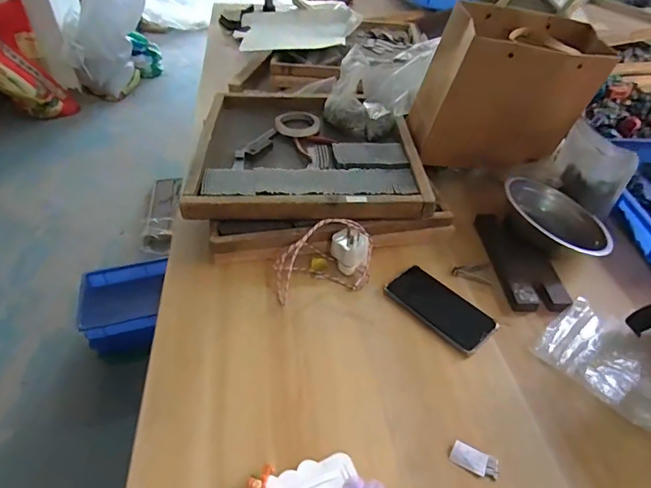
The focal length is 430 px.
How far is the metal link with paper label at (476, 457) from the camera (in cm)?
47.5
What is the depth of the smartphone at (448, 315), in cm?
63.0
